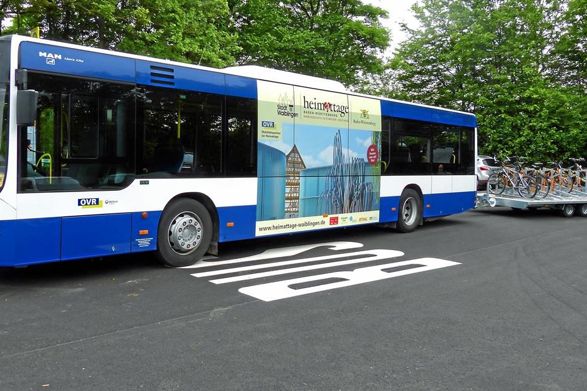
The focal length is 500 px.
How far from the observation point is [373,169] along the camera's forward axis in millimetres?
10924

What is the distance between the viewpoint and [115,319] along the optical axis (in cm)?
499

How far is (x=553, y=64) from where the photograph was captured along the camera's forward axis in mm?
30162

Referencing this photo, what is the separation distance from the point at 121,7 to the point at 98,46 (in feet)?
5.69

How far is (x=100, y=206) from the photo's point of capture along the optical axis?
6.46 m

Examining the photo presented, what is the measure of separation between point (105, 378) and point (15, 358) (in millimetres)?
897

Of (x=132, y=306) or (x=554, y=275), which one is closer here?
(x=132, y=306)

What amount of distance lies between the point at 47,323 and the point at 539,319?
16.5 ft

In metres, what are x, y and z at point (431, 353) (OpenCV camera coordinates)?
(1.17, 1.34, 4.38)

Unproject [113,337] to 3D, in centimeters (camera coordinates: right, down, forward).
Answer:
(-162, 127, 449)

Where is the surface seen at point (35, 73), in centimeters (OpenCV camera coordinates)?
(-309, -146, 583)

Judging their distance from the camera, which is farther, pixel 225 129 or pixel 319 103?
pixel 319 103

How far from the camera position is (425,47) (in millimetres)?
29633

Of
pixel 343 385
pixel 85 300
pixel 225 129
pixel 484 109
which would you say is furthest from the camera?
pixel 484 109

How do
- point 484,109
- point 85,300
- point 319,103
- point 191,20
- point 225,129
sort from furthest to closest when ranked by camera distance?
point 484,109, point 191,20, point 319,103, point 225,129, point 85,300

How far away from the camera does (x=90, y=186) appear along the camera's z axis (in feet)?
20.9

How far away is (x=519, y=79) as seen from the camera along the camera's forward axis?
27.3 meters

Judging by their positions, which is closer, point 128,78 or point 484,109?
point 128,78

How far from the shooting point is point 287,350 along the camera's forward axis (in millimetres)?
4308

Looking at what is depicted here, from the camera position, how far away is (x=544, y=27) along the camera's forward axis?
29.6m

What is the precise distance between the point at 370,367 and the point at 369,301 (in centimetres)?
198

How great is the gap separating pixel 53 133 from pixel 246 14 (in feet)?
61.7

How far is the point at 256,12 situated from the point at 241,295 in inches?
768
